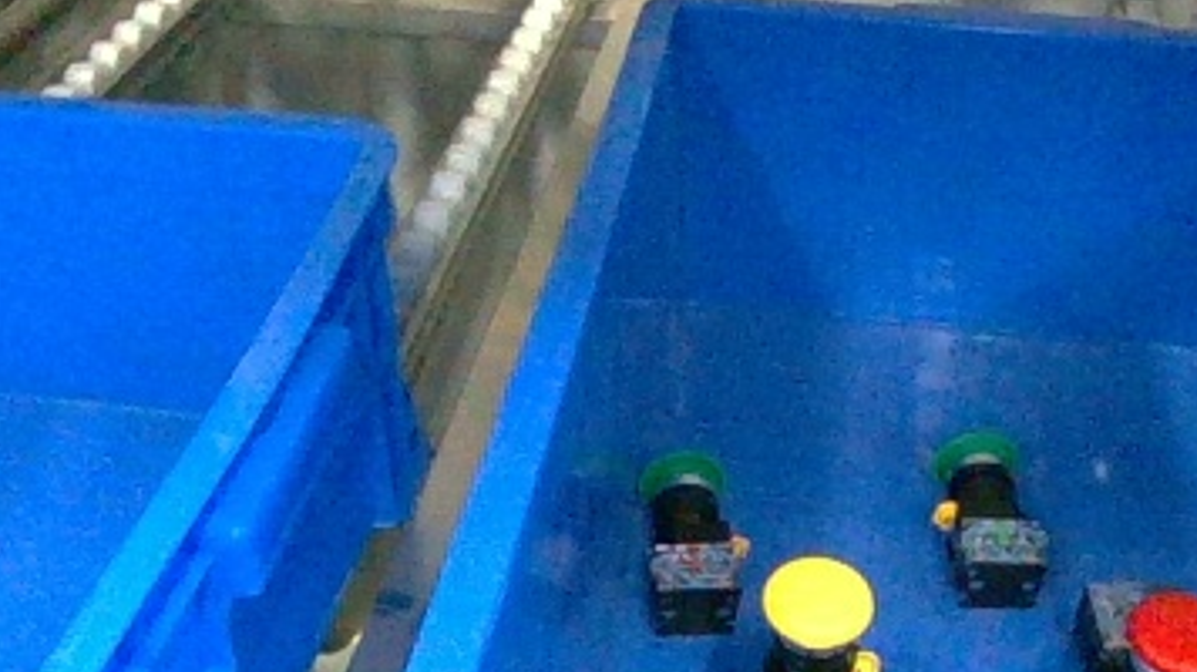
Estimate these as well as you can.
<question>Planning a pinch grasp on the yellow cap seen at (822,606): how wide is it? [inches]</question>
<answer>about 1.6 in</answer>
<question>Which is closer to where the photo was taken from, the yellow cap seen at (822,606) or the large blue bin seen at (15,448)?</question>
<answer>the yellow cap</answer>
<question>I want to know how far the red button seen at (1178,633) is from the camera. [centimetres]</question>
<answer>about 50.3 cm</answer>
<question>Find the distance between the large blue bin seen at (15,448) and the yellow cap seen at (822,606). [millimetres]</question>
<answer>about 397 mm</answer>
